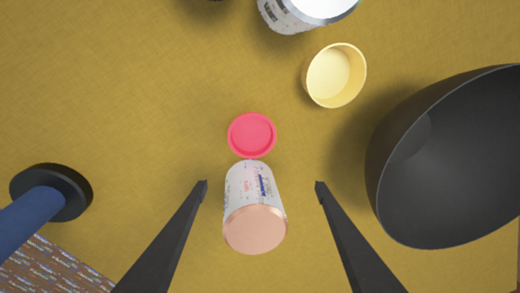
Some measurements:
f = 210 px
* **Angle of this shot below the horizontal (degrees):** 65
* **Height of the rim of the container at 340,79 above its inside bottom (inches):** 1.2
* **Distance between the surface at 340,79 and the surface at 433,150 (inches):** 7.8
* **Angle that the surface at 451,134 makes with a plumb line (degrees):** 41
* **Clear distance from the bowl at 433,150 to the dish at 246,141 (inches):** 4.6
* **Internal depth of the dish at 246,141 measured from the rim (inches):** 0.4
